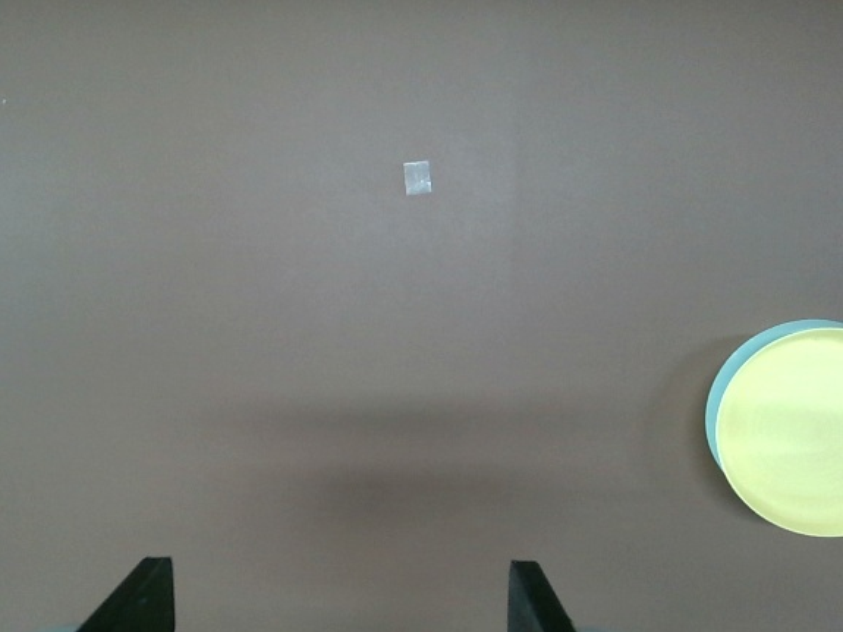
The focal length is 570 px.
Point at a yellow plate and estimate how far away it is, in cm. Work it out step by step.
Pixel: (779, 421)
Endpoints: (779, 339), (779, 525)
Apparent size = 525 - 339 = 186 px
Actual size ≈ 17.9 cm
Depth = focal length * actual size / apparent size = 570 * 17.9 / 186 = 54.9 cm
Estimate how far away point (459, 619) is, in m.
0.59
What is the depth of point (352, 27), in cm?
52.1
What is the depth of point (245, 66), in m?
0.53
